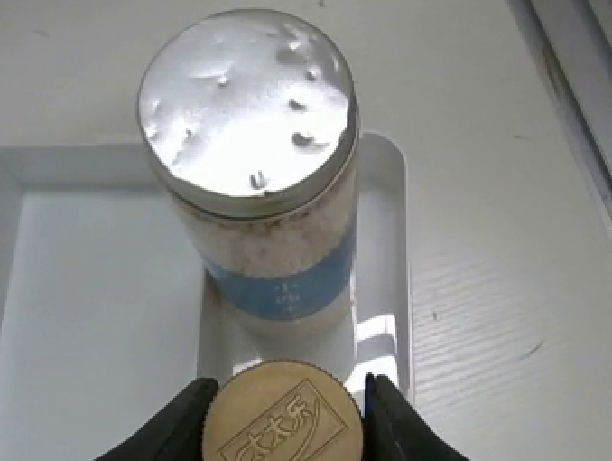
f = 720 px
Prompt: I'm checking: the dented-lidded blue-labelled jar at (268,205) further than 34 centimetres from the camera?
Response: No

